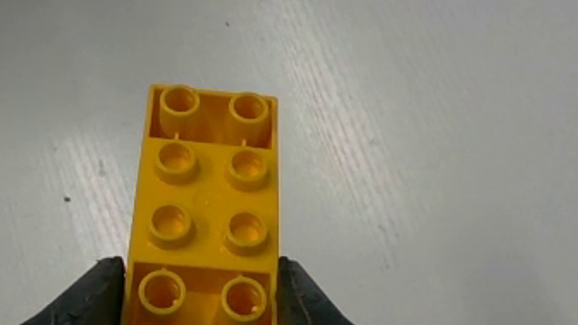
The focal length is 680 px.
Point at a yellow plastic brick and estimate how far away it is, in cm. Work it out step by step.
Pixel: (203, 214)
Endpoints: (133, 211), (277, 221)
Size in the image = sqrt((277 - 133)**2 + (221 - 211)**2) = 144 px
Physical size ~ 3.1 cm
Depth = focal length * physical size / size in the image = 680 * 3.1 / 144 = 14.6 cm
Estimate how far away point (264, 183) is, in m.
0.148
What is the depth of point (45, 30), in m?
0.453
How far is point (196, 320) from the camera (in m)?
0.135
